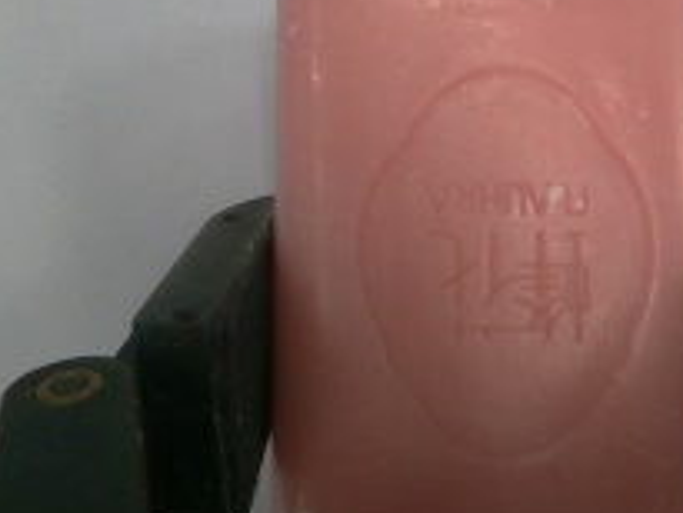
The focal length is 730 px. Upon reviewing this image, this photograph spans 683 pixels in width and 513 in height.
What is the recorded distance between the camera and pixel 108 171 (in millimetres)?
111

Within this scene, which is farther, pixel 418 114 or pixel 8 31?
pixel 8 31

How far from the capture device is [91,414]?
64mm

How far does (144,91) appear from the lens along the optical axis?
111 millimetres

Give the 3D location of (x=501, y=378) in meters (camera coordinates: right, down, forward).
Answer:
(0.017, 0.013, 0.078)

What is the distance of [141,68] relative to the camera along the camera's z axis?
0.364 ft

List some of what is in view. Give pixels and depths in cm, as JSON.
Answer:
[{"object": "pink soap", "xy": [494, 264], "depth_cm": 7.7}]

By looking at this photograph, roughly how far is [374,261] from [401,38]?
0.081 ft

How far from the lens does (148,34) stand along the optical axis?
0.364ft

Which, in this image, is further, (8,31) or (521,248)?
(8,31)

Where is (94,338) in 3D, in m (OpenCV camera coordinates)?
(-0.035, 0.012, 0.111)

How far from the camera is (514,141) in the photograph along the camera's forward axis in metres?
0.077

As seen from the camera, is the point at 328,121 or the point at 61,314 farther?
the point at 61,314

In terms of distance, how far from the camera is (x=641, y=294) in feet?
0.253

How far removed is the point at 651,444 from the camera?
0.078 meters

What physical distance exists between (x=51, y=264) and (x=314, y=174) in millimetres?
51
